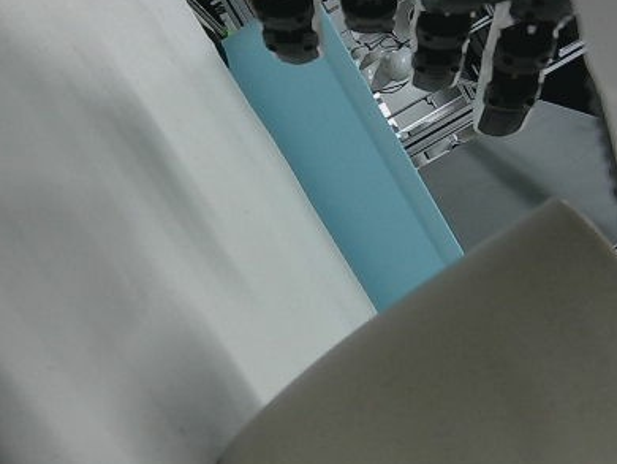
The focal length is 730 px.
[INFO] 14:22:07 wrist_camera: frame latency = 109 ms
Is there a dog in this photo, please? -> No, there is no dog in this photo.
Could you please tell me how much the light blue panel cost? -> Sorry, I can't tell from the photo.
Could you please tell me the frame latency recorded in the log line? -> The recorded frame latency is 109 ms.
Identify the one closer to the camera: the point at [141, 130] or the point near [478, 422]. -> The point near [478, 422]
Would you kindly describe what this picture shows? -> A tilted close-up view shows a pale surface on the left, a light blue strip beside it, a large smooth beige-grey shape at the lower right, dark gripper fingers at the top, and metal framework in the background.
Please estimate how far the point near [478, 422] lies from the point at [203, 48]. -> 40.2 centimetres
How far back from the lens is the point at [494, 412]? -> 15.2 centimetres
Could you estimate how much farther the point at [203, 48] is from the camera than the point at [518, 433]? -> 35.3 centimetres
